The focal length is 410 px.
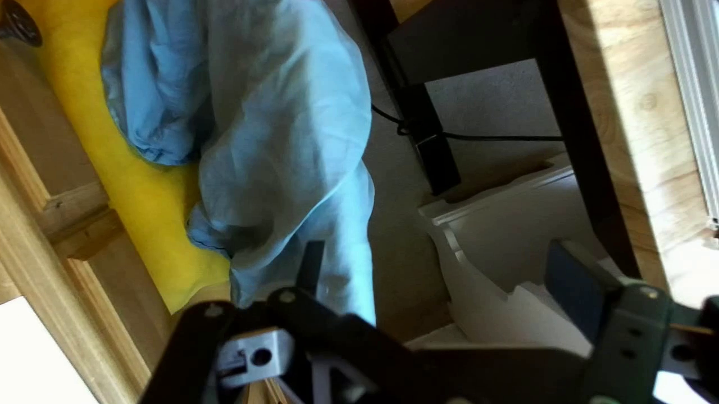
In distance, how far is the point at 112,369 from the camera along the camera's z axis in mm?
256

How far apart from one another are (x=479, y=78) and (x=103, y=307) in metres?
0.917

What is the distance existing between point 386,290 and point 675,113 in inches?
32.78

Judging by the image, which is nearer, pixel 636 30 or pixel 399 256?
pixel 636 30

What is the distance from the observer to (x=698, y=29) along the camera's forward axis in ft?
0.917

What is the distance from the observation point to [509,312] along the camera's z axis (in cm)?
71.5

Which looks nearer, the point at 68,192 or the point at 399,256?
the point at 68,192

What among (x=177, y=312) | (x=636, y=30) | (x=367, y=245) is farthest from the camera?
(x=177, y=312)

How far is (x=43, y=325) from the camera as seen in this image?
22.9 centimetres

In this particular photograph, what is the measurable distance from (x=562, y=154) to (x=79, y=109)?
40.60 inches

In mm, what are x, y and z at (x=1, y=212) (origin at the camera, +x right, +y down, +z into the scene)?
(-193, 4, 221)

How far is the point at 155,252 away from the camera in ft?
1.497

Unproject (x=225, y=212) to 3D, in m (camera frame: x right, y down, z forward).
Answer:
(-0.105, 0.006, 0.316)

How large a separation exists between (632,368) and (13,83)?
0.363 m

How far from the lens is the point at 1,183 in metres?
0.222

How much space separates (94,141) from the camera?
42.1cm

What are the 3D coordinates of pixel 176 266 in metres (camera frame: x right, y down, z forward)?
(-0.213, 0.070, 0.470)

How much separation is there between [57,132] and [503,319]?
2.317 feet

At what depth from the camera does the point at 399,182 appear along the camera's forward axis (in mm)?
999

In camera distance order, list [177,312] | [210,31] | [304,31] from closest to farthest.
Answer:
[304,31] → [210,31] → [177,312]

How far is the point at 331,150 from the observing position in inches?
7.25

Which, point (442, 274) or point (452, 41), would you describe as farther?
point (442, 274)

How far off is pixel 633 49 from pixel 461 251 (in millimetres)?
631
